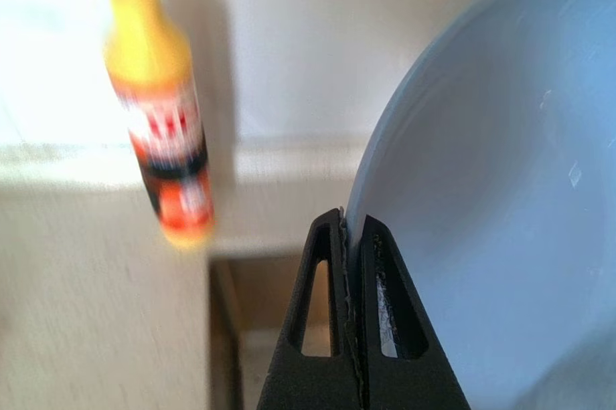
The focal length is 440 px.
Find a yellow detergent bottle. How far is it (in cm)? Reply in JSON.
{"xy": [163, 125], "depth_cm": 32.2}
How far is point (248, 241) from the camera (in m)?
0.424
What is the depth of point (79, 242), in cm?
41.2
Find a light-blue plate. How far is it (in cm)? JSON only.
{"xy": [534, 220], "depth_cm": 18.2}
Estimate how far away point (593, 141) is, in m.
0.180
